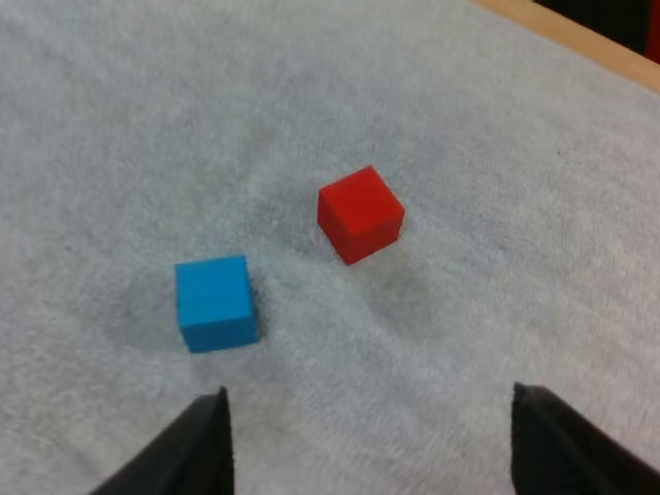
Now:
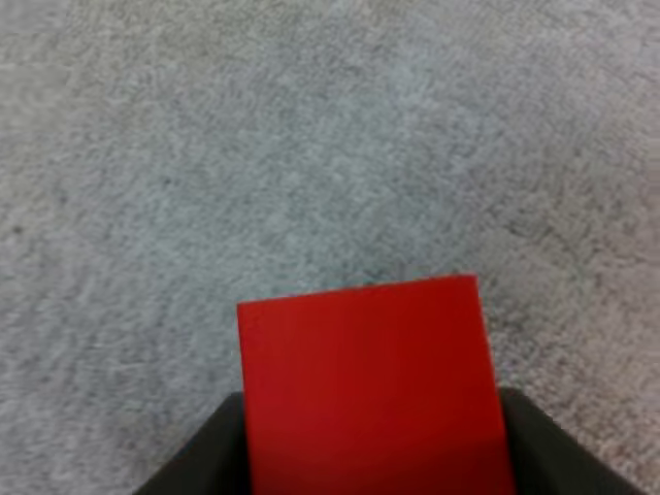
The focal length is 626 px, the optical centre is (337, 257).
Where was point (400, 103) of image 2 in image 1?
[247, 192]
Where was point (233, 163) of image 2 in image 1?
[172, 214]
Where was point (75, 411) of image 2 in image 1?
[95, 311]
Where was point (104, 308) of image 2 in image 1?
[111, 271]
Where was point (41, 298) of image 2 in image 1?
[83, 267]
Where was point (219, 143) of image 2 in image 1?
[167, 207]
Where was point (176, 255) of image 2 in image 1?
[144, 250]
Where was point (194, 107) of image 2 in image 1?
[157, 193]
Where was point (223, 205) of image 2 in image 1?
[167, 231]
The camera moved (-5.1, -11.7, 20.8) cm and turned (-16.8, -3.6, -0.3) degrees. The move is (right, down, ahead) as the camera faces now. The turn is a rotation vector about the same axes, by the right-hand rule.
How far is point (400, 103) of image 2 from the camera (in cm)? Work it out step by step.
Match in image 1: (247, 192)
Lens distortion: small
Without the rotation = (247, 192) rotated by (16.8, 3.6, 0.3) degrees = (283, -4)
Disparity in x = 283 - 400 = -117 px
Pixels from centre = 283 - 337 = -54 px
Depth = (focal length · move right - pixels from centre · move ahead) / disparity = (626 · (-5.1) - (-54) · 20.8) / (-117) = (-3192.6 - (-1123.2)) / (-117) = -2069.4 / (-117) = 17.7 cm
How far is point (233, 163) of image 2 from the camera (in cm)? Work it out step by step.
Match in image 1: (172, 214)
Lens distortion: small
Without the rotation = (172, 214) rotated by (16.8, 3.6, 0.3) degrees = (205, 21)
Disparity in y = 21 - 163 = -142 px
Pixels from centre = 21 - 257 = -236 px
Depth = (focal length · move down - pixels from centre · move ahead) / disparity = (626 · (-11.7) - (-236) · 20.8) / (-142) = (-7324.2 - (-4908.8)) / (-142) = -2415.4 / (-142) = 17.0 cm
